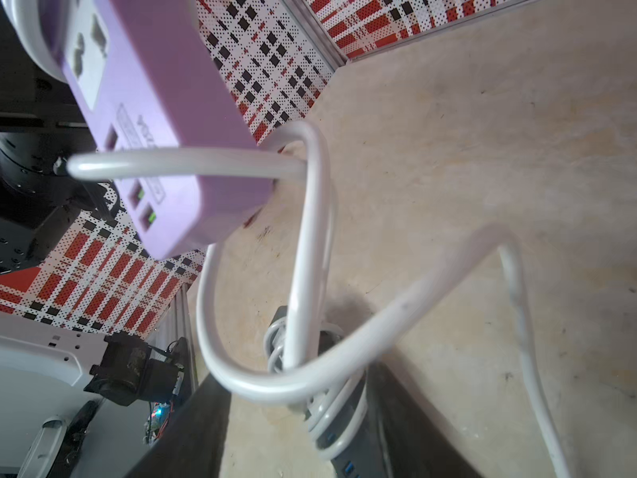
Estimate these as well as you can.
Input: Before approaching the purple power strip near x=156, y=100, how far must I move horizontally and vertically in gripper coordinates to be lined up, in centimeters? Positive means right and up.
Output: [-4.2, 8.6]
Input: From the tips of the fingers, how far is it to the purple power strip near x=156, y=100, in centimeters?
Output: 9.8
